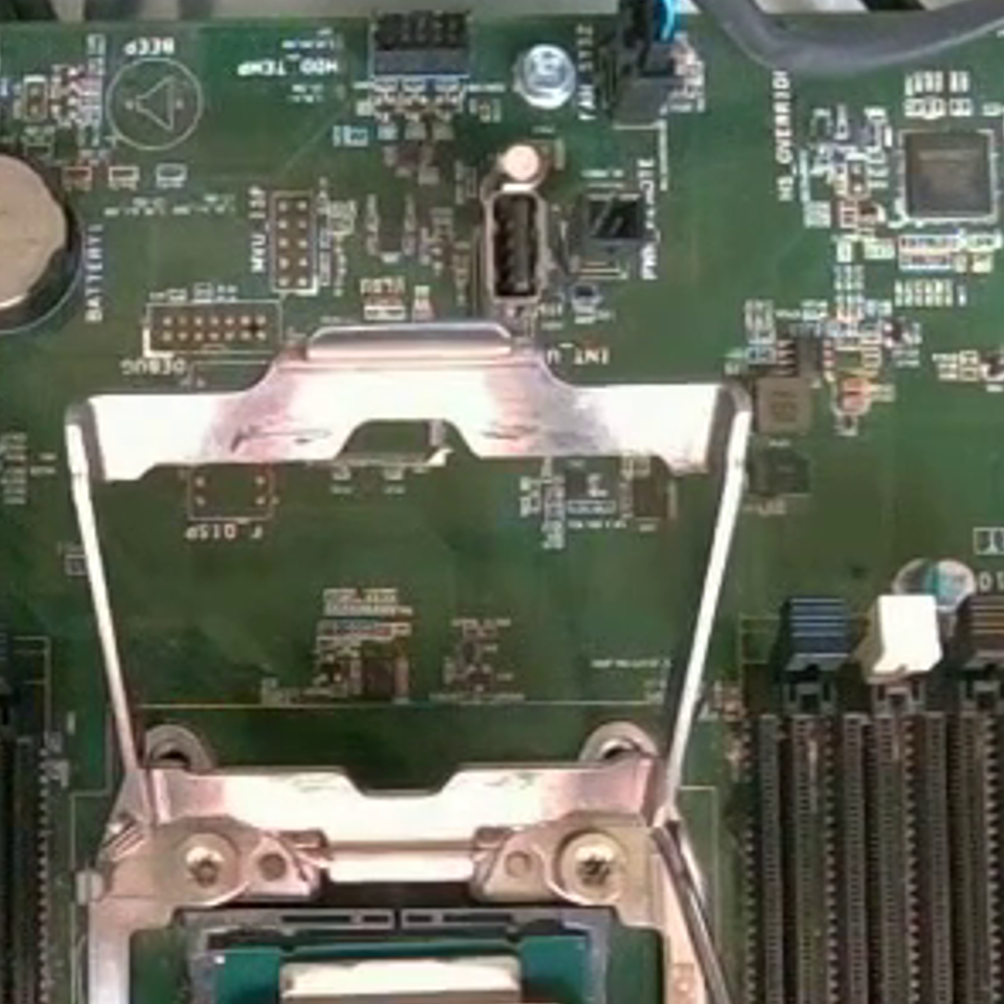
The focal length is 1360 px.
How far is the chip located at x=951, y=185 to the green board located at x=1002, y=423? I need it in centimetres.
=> approximately 3.1 centimetres
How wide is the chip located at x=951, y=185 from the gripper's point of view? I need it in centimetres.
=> approximately 1.1 centimetres
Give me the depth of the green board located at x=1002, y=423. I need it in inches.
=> approximately 6.7 inches
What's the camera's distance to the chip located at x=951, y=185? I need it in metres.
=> approximately 0.172 metres
